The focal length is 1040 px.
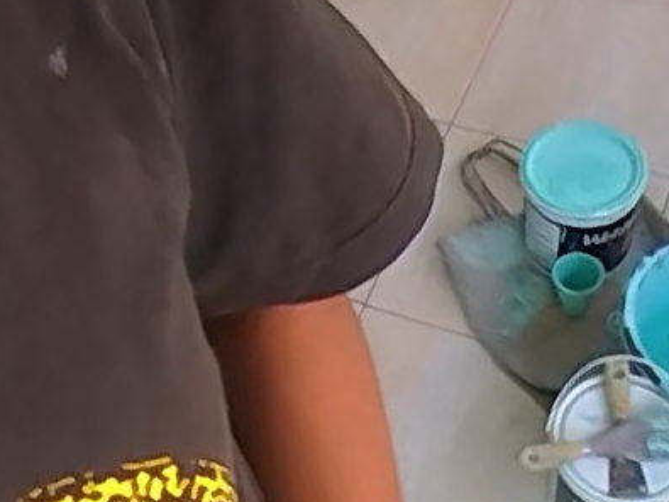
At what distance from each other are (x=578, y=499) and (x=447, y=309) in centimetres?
42.2

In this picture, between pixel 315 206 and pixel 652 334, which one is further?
pixel 652 334

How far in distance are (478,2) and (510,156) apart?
1.592 ft

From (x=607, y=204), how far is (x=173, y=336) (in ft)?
4.279

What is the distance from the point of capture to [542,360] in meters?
1.572

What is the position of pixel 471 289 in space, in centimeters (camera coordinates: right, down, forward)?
(21.6, 6.0, 163.8)

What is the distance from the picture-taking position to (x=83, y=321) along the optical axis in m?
0.225

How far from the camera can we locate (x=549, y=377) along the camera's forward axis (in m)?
1.551

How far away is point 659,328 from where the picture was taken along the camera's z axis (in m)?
1.478

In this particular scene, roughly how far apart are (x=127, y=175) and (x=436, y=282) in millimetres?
1429

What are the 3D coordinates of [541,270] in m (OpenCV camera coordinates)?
(0.325, 0.031, 1.632)

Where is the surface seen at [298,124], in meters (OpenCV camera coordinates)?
(-0.012, -0.041, 0.339)

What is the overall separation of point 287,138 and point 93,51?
0.110m

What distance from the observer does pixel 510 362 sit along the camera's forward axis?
62.17 inches

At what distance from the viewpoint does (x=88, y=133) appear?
236 millimetres

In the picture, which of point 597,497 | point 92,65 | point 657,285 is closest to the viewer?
point 92,65

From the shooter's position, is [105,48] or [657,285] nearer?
[105,48]

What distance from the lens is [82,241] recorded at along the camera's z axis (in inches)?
8.88

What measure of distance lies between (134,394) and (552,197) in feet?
4.315

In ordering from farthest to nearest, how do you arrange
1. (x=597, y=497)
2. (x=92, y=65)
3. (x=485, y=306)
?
(x=485, y=306) > (x=597, y=497) > (x=92, y=65)

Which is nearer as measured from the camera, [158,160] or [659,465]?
[158,160]

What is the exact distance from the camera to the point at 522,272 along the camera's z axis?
1.645 metres

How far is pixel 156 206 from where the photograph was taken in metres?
0.245
